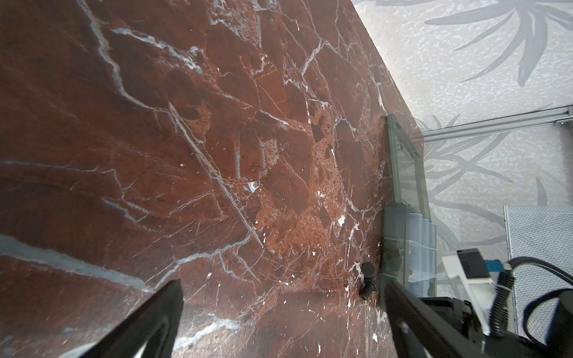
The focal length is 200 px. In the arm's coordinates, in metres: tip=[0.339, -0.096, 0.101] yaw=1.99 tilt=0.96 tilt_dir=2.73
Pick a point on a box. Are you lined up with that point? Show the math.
Box: at (394, 223)
Spot straight below the gripper: (203, 257)
Gap right in the picture ≈ 0.385 m
Gap up in the picture ≈ 0.000 m
Picture right, in the arm's axes = (cos(yaw), sin(yaw)) = (cos(1.99), sin(1.99)) = (-0.407, 0.913)
Picture up, in the arm's axes = (-sin(yaw), cos(yaw)) = (-0.913, -0.407)
Move = gap right × picture right + gap up × picture up = 0.385 × (-0.407, 0.913) + 0.000 × (-0.913, -0.407) = (-0.157, 0.352) m
Target = tip + move = (0.339, -0.096) + (-0.157, 0.352) = (0.182, 0.256) m
Length of the move = √((-0.157)² + 0.352²) = 0.385 m
Lined up (within 0.02 m)? 0.385 ≥ 0.02, so no
